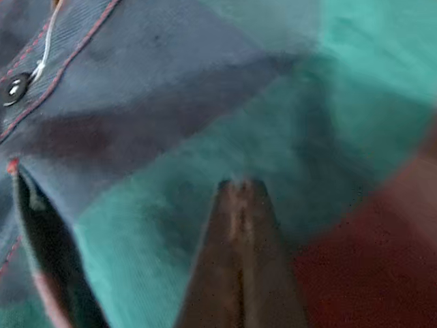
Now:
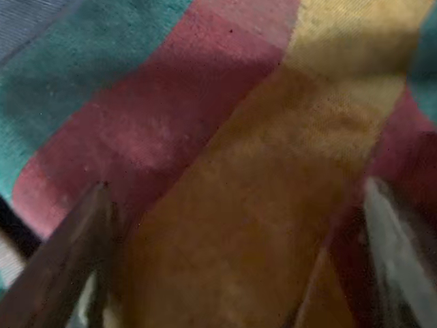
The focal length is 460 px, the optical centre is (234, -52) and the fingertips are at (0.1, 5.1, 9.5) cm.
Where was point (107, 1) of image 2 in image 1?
[265, 131]
